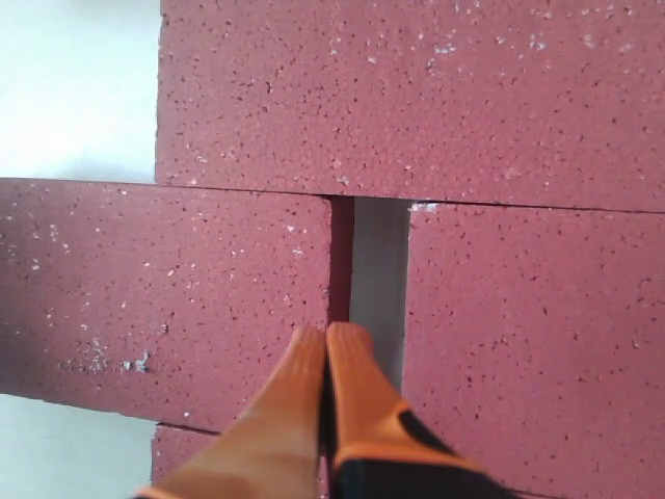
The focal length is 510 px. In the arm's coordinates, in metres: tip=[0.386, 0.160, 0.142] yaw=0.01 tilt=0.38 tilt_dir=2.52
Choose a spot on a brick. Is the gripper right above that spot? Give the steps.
Brick: pixel (534, 350)
Going straight down, the gripper lands at: (404, 269)
Offset right in the picture ≈ 0.056 m
Offset up in the picture ≈ -0.030 m
Picture right, in the arm's axes = (cos(yaw), sin(yaw)) = (cos(0.01), sin(0.01)) = (1.000, 0.010)
Picture up, in the arm's axes = (-sin(yaw), cos(yaw)) = (-0.010, 1.000)
Move = offset right · picture right + offset up · picture up = 0.056 · (1.000, 0.010) + (-0.030) · (-0.010, 1.000) = (0.056, -0.029) m
Goal = tip + move = (0.386, 0.160) + (0.056, -0.029) = (0.442, 0.131) m
Distance to move = √(0.056² + (-0.029)²) = 0.063 m
Lined up (within 0.02 m)? 0.063 ≥ 0.02, so no
